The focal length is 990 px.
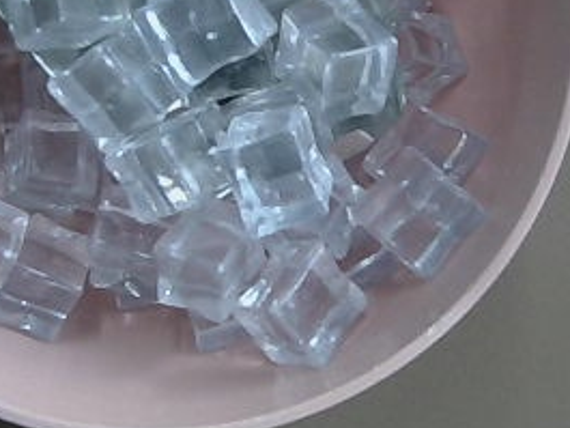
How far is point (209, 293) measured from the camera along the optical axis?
9.91 inches

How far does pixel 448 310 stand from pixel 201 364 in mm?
72

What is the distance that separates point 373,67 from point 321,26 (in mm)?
16

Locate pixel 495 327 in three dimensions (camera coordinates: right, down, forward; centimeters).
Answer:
(7.1, 3.8, 33.3)

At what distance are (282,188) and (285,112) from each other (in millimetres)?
18

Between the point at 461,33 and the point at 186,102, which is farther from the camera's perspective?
the point at 461,33

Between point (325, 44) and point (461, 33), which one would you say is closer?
point (325, 44)

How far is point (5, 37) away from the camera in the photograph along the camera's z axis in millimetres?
289

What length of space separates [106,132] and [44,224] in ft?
0.13

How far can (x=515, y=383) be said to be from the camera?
0.34 m

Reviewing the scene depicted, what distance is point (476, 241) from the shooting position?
24.7 cm

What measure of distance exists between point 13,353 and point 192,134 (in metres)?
0.07

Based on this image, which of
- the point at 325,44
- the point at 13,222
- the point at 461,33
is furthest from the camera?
the point at 461,33

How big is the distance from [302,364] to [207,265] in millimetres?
35

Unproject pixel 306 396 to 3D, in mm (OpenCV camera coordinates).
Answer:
(5, 44, 239)

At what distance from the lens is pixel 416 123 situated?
261mm

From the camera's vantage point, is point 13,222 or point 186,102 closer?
point 186,102

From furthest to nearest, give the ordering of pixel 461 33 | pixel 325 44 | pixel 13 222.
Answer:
pixel 461 33 > pixel 13 222 > pixel 325 44

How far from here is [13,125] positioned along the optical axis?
0.939 ft

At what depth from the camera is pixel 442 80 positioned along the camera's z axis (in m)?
0.29

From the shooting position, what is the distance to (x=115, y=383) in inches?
10.06

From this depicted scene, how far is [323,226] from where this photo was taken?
253 mm

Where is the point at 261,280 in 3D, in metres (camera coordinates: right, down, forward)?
(-0.006, 0.017, 0.249)
